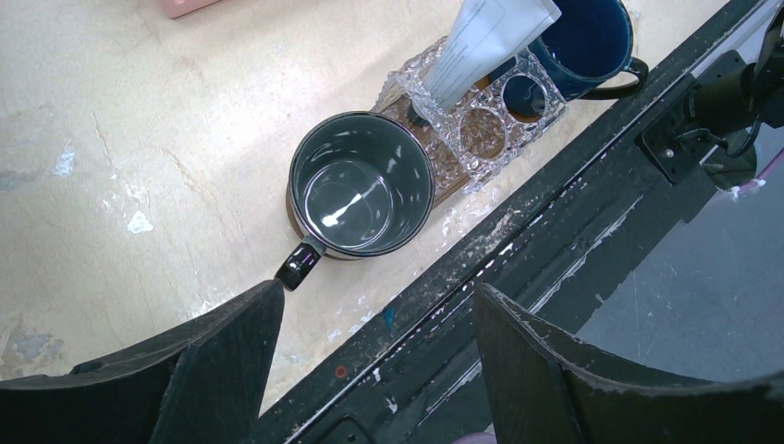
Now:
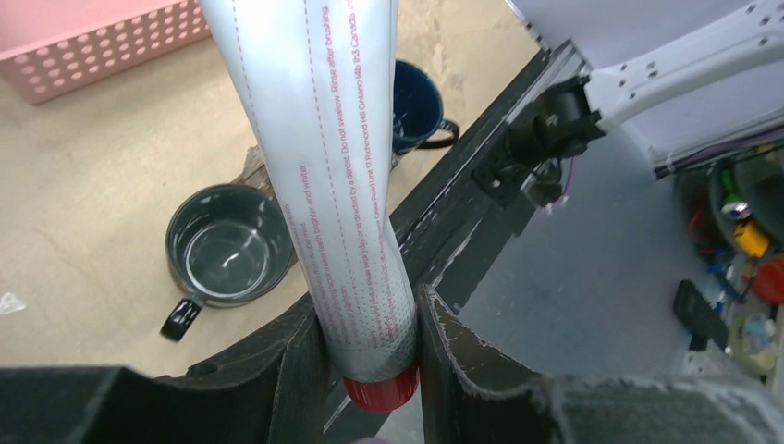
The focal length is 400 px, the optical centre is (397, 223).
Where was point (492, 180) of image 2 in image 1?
[664, 148]
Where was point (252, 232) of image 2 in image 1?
[379, 178]
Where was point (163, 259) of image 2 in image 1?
[281, 196]
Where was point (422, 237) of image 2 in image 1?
[567, 208]
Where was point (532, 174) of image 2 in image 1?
[717, 146]
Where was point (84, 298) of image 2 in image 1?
[204, 227]
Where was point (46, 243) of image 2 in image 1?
[174, 166]
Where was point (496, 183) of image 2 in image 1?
[669, 152]
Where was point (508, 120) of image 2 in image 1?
[694, 74]
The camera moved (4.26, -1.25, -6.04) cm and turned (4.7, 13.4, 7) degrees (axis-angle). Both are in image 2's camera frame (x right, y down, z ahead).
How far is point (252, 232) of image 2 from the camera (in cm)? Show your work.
Match in image 1: (379, 178)
Lens distortion: small
Corrected for the turn = (379, 178) rotated by (-4.7, -13.4, -7) degrees = (279, 218)
Disparity in x = 279 - 252 = 27 px
Pixels from centre = 279 - 397 = -118 px
Depth = (focal length × move right - pixels from centre × move ahead) / disparity = (400 × 4.26 - (-118) × (-6.04)) / 27 = (1704 - 712.72) / 27 = 991.28 / 27 = 36.7 cm
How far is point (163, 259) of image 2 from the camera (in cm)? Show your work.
Match in image 1: (281, 196)
Lens distortion: small
Corrected for the turn = (281, 196) rotated by (-4.7, -13.4, -7) degrees = (170, 250)
Disparity in y = 250 - 259 = -9 px, too small to triangulate
Depth by eye ≈ 37.0 cm
